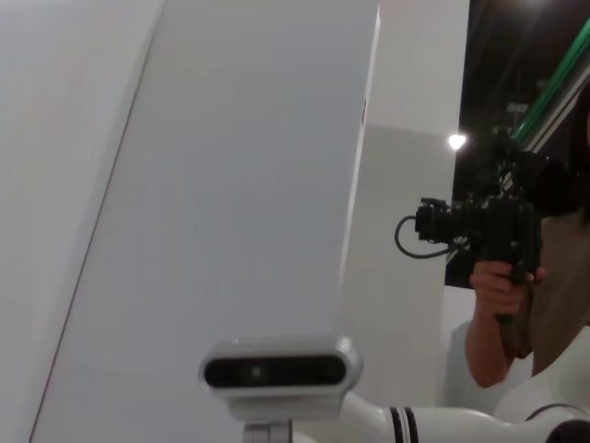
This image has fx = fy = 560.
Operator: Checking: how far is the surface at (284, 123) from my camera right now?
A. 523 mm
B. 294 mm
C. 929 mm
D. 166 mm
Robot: C
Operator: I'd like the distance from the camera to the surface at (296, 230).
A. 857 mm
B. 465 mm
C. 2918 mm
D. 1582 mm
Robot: A
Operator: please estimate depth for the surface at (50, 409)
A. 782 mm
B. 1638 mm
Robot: A
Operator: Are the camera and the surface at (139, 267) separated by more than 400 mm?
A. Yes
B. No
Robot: A
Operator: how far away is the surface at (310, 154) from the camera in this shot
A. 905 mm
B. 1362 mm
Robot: A
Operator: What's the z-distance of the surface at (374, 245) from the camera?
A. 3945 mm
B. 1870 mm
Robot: B
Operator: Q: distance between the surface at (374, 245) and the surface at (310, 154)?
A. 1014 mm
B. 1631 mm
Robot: A
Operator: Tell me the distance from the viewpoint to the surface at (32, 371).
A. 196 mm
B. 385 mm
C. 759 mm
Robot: C
